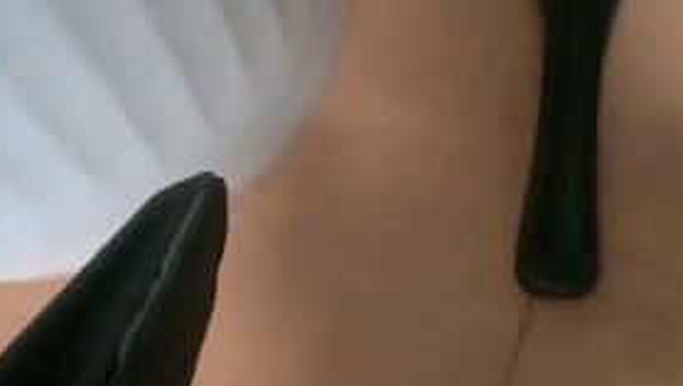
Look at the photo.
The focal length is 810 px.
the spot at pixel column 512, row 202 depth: 22cm
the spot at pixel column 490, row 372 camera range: 20cm
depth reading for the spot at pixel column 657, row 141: 22cm
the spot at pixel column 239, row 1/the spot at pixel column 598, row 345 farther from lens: the spot at pixel column 598, row 345
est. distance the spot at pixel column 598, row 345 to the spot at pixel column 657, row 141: 6cm
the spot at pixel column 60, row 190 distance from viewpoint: 18cm
